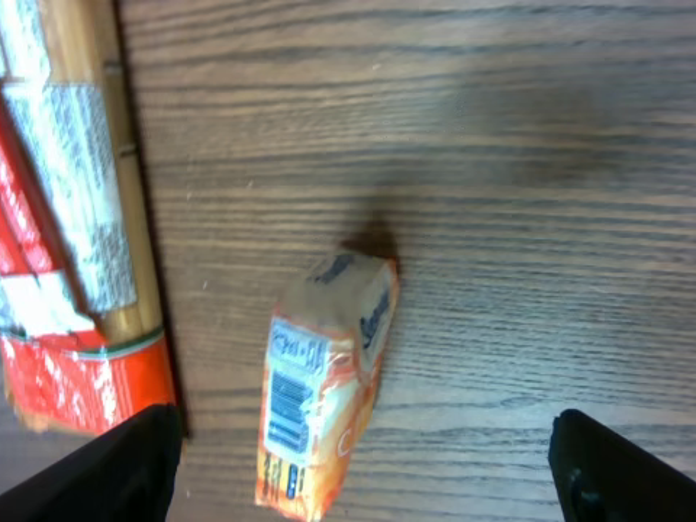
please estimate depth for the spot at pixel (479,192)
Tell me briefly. Maybe 148 millimetres.
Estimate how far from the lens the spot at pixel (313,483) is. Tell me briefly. Roughly 141 millimetres from the viewpoint.
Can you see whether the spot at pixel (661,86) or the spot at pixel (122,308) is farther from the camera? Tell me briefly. The spot at pixel (122,308) is more distant.
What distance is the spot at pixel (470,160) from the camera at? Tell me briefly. 146 millimetres or so.
